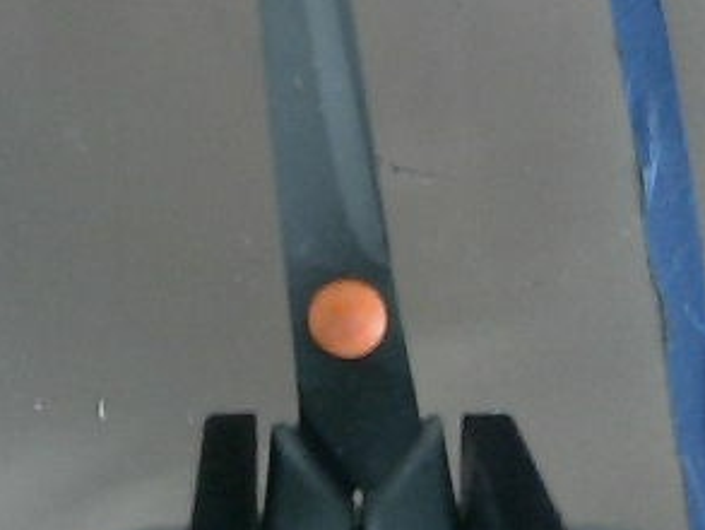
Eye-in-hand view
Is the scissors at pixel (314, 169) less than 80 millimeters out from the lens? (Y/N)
N.

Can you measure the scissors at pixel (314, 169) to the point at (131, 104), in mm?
87

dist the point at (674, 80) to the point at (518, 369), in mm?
67

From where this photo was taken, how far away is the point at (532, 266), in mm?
233

